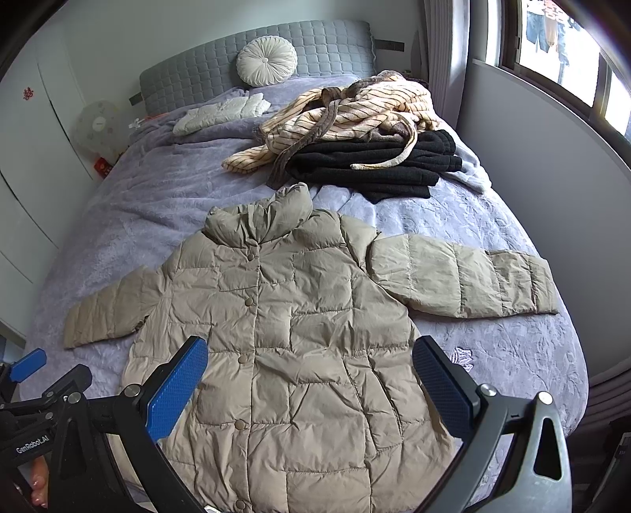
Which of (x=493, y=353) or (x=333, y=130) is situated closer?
(x=493, y=353)

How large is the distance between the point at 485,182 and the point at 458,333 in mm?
465

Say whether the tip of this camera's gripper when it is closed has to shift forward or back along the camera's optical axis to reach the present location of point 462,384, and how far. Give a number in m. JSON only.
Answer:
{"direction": "back", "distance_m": 0.062}

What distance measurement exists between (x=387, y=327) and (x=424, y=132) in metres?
0.571

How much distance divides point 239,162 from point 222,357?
553mm

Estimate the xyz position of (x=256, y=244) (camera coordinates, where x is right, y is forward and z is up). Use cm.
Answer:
(-10.2, 46.8, 4.7)

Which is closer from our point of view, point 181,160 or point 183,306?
point 183,306

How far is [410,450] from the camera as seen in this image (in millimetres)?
219

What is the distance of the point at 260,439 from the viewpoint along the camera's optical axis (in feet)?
0.819

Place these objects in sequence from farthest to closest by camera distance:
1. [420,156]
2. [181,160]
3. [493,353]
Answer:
[181,160] > [420,156] > [493,353]

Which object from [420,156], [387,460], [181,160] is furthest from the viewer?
[181,160]

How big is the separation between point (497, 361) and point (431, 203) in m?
0.385

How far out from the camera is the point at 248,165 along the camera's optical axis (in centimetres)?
66.6

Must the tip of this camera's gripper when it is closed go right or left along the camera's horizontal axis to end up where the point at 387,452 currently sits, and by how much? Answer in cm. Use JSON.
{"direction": "right", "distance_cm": 9.6}

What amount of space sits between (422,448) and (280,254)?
0.402 m

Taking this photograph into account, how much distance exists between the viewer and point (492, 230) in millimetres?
446

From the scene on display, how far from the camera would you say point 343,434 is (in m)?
0.245

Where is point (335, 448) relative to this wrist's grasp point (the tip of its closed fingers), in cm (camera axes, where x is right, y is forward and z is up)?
(3.2, 10.5, -18.3)

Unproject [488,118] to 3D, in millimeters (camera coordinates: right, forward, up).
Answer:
(974, 846, 806)

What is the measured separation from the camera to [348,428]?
24.9 cm

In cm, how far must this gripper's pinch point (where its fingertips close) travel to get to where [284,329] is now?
24.4

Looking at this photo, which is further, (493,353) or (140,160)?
(140,160)

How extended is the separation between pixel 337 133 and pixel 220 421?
2.111 ft

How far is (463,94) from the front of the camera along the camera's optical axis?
959mm

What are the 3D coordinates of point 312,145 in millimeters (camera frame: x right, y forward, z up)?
(9, 549, 303)

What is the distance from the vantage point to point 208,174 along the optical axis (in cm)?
73.9

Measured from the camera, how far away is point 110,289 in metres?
0.469
